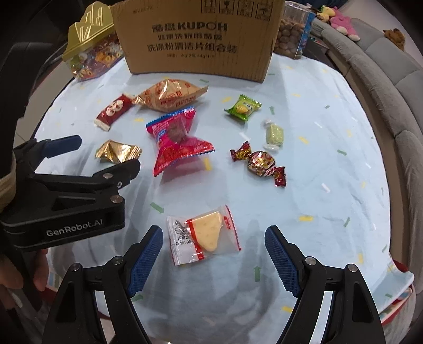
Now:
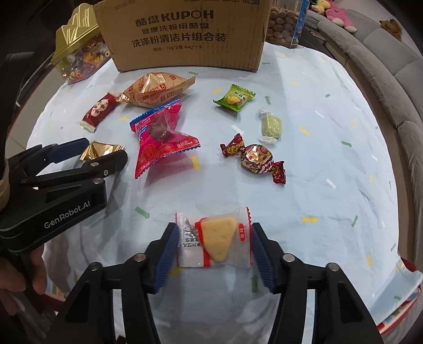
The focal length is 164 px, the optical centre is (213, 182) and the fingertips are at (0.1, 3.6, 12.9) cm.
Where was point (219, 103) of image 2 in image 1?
[229, 111]
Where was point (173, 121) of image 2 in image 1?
[187, 126]
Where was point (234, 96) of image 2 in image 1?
[243, 107]
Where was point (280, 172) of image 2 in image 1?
[281, 176]
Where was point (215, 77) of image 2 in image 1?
[225, 86]
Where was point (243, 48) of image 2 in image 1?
[251, 61]
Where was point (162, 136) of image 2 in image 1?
[180, 139]
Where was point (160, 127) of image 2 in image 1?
[177, 131]
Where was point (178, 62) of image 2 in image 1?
[190, 69]
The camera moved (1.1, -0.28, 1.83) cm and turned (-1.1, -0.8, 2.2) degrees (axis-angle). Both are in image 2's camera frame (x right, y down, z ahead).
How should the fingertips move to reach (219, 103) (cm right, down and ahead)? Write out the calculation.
Same point in image 1: (229, 111)
Lens distortion: small
Corrected for the turn = (229, 111) rotated by (1.1, 0.8, -2.2) degrees = (229, 107)
Disparity in x = 229 - 219 = 10 px
Pixels from centre = 229 - 213 = 16 px
Depth = (focal length * move right - pixels from centre * move ahead) / disparity = (164 * 1.1 - 16 * 1.83) / 10 = (180.4 - 29.28) / 10 = 151.12 / 10 = 15.1 cm
Right of the camera ≈ 0.5 cm
Down from the camera ≈ -8.0 cm
Offset = (right, down, depth) - fingertips = (0.5, -8.0, 15.1) - (0.1, 3.6, 12.9) = (0.4, -11.6, 2.2) cm
Between the fingers? no
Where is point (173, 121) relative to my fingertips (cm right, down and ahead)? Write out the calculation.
Same point in image 1: (187, 126)
Lens distortion: too large to triangulate
Depth ≈ 14.2 cm
Right of the camera ≈ -3.8 cm
Down from the camera ≈ -5.7 cm
Offset = (right, down, depth) - fingertips = (-3.8, -5.7, 14.2) - (0.1, 3.6, 12.9) = (-3.9, -9.3, 1.3) cm
Between the fingers? no
